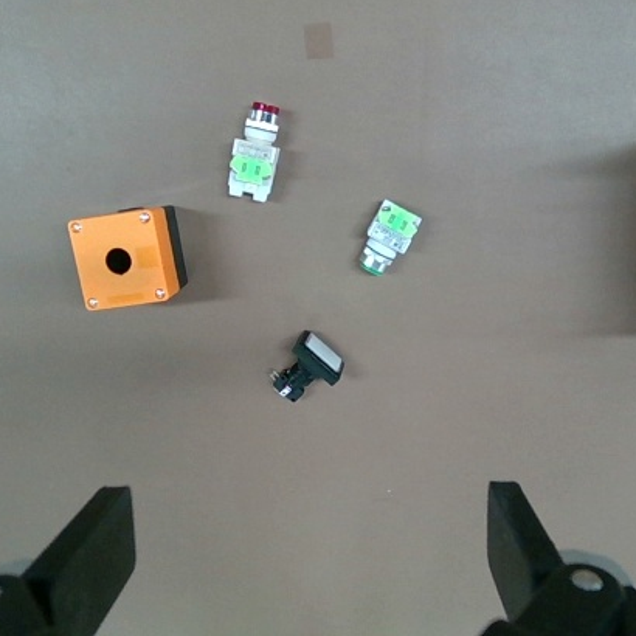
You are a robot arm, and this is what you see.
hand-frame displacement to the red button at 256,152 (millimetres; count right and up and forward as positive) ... (-72, +132, +364)
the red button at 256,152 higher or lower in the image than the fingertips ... higher
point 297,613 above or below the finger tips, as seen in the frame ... below
